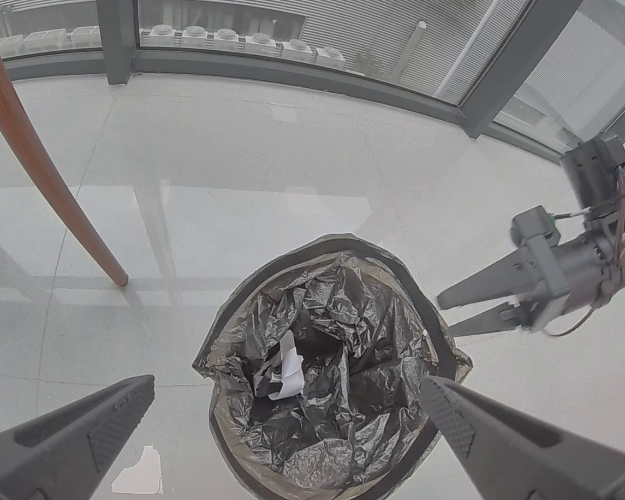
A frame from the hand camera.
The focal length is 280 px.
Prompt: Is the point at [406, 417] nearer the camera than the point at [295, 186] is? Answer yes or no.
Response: yes

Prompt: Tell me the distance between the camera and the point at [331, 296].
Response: about 30.7 cm

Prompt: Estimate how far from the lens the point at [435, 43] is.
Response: about 92.9 cm

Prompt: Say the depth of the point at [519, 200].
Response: about 109.2 cm

